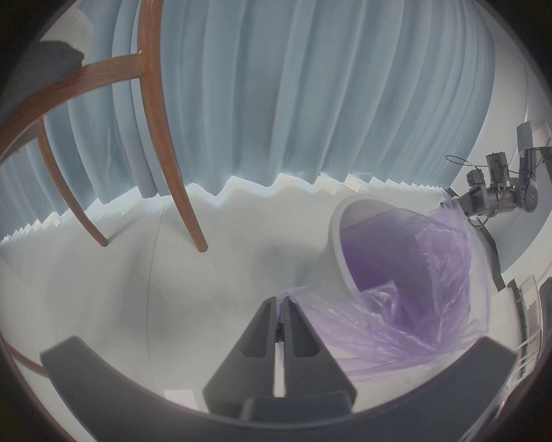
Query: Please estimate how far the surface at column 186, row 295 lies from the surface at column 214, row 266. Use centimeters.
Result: 9.7cm.
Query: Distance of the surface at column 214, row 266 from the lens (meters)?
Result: 0.344m.
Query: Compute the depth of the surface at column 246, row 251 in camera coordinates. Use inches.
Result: 15.3in.
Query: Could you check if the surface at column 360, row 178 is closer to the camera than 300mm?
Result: Nope.
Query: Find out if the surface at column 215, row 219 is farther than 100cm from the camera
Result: Nope.
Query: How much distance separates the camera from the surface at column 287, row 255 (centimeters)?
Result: 40.0cm.
